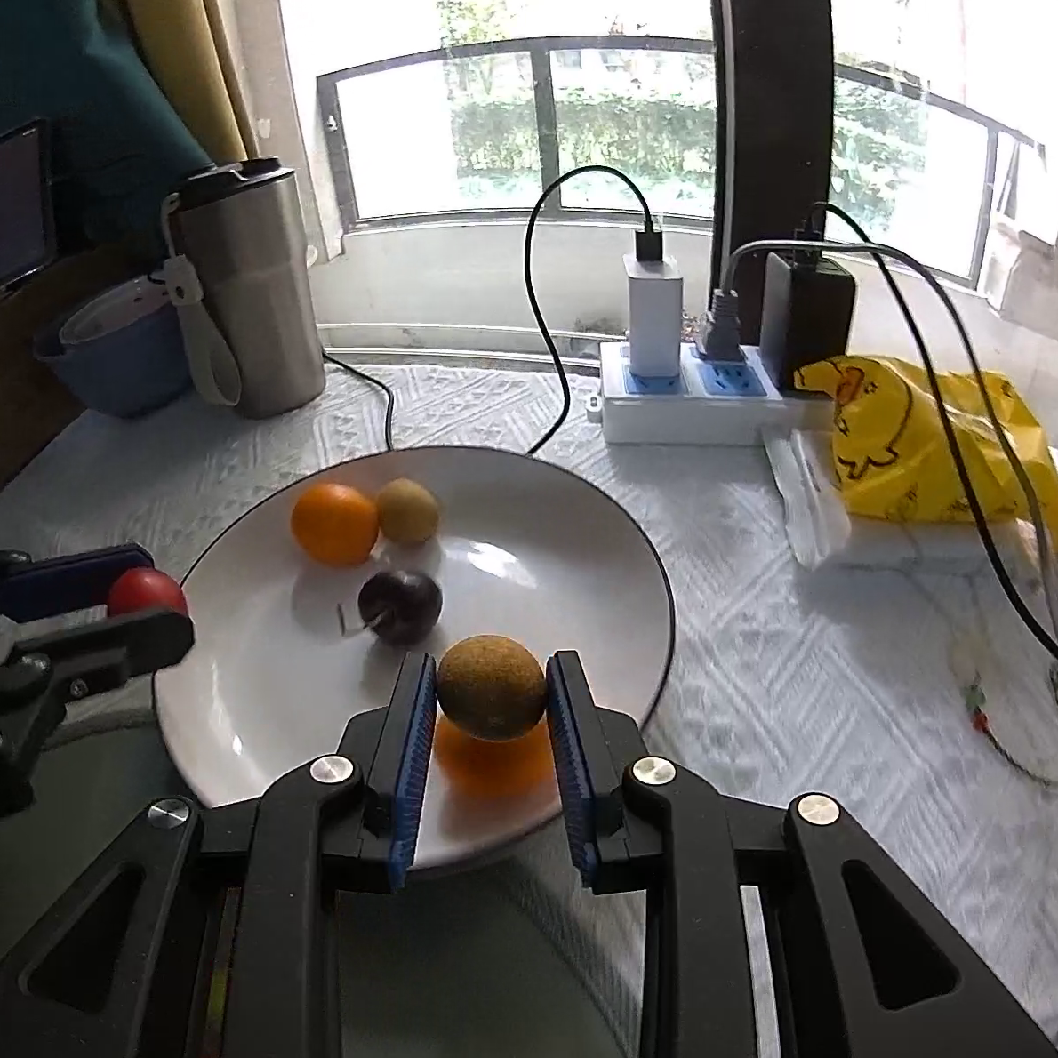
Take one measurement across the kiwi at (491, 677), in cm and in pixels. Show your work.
True size ≈ 2.3 cm
Edges: (491, 635), (491, 741)
Size in pixels = 741 - 635 = 106 px
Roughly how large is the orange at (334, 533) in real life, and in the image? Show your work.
True size ≈ 3.3 cm
Edges: (334, 483), (334, 566)
Size in pixels = 566 - 483 = 83 px
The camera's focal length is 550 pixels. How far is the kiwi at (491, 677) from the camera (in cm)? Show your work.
Distance from the camera = focal length × true size / size in pixels = 550 × 2.3 / 106 = 11.9 cm
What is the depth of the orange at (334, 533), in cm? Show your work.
Distance from the camera = focal length × true size / size in pixels = 550 × 3.3 / 83 = 21.9 cm
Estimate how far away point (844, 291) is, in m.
0.20
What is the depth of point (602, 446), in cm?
27.6
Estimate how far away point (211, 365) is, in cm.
29.2
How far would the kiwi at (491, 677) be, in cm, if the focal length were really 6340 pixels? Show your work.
Distance from the camera = focal length × true size / size in pixels = 6340 × 2.3 / 106 = 137.6 cm
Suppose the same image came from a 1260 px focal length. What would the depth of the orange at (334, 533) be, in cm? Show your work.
Distance from the camera = focal length × true size / size in pixels = 1260 × 3.3 / 83 = 50.1 cm
